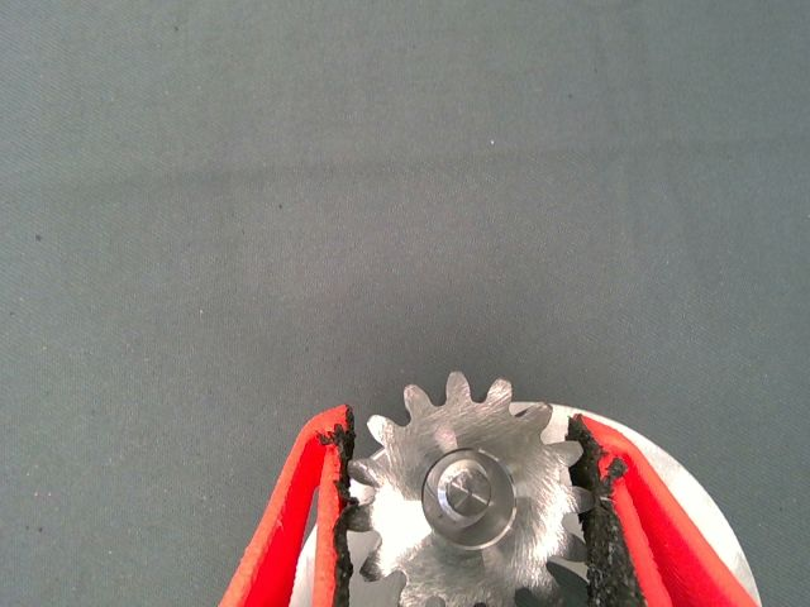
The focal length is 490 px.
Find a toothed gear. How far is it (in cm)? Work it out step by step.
Location: (471, 538)
Edges: (373, 490), (579, 490)
Span in pixels = 579 - 373 = 206 px
Real span ≈ 3.4 cm
Depth = focal length * real span / span in pixels = 490 * 3.4 / 206 = 8.1 cm
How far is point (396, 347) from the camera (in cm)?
14.9
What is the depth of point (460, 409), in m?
0.09
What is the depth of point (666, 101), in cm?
16.7
